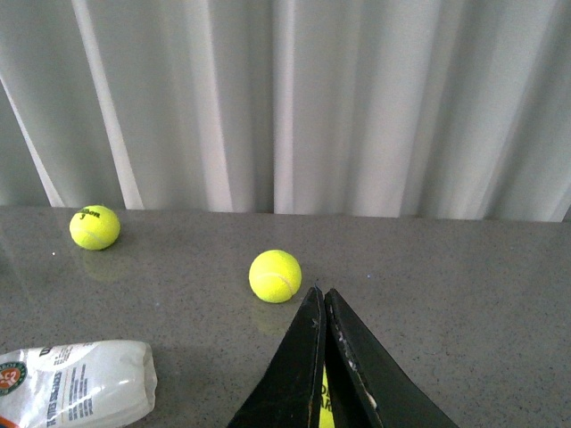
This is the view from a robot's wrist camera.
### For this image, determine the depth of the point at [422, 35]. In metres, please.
Approx. 0.485 metres

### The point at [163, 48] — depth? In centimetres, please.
Approx. 53.6 centimetres

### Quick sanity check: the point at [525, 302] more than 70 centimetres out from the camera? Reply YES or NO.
NO

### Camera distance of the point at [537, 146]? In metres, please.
Approx. 0.614 metres

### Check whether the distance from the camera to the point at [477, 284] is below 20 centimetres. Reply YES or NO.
NO

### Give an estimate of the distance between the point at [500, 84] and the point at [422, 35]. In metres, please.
Approx. 0.150 metres

